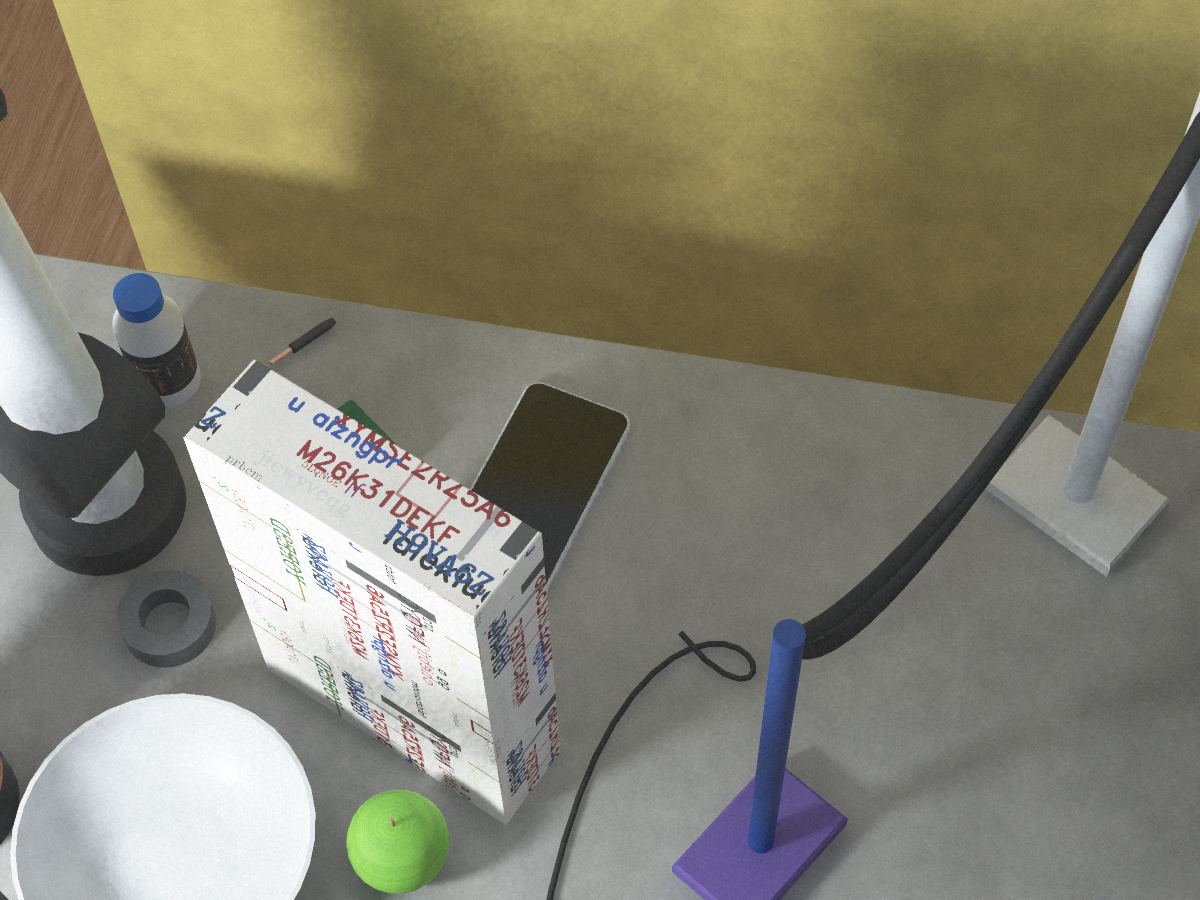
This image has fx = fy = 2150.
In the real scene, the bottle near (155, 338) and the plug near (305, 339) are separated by 0.12 m, point to point.
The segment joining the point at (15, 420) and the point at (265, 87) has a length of 0.40 m.
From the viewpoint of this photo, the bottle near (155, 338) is 1.38 m away.
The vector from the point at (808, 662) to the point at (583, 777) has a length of 0.16 m.
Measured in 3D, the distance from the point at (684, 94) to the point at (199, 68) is 0.36 m.
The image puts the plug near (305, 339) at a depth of 1.47 m.
